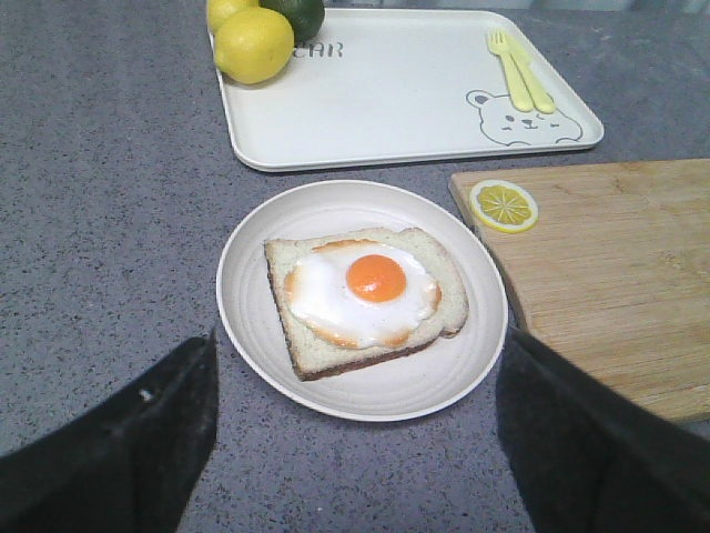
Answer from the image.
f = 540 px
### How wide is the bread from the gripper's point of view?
~0.135 m

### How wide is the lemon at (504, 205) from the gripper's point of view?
~0.060 m

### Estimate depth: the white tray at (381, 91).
~0.577 m

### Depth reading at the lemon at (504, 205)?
~0.462 m

